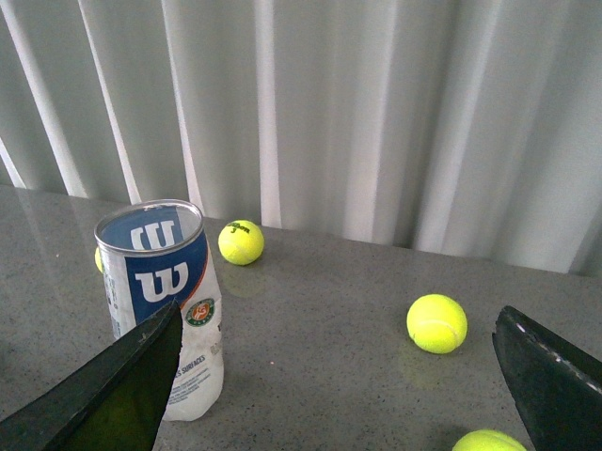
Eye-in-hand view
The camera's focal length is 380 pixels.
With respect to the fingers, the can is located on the left.
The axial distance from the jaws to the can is 12.7 cm.
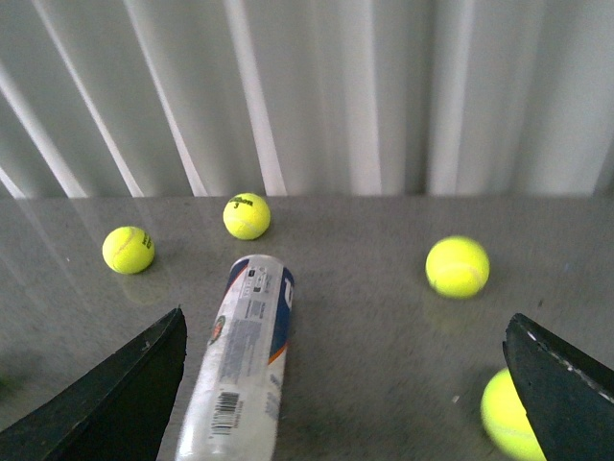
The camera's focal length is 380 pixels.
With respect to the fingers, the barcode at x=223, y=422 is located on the left.
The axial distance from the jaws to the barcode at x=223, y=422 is 10.2 cm.
